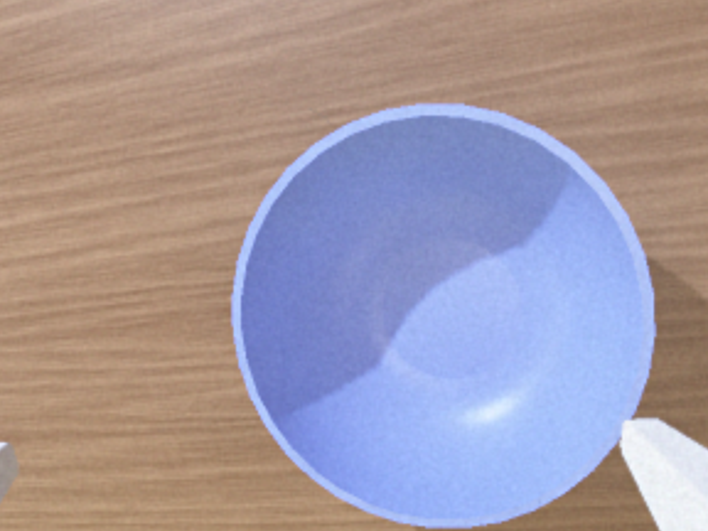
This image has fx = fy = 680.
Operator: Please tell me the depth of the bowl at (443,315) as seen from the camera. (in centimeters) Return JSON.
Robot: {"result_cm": 24.2}
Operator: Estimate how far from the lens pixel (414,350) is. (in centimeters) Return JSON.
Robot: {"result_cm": 24.6}
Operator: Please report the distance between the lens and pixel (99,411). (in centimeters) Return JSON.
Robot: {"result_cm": 29.5}
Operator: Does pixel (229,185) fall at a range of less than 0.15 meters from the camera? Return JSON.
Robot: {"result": false}
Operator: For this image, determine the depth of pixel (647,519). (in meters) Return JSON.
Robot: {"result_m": 0.229}
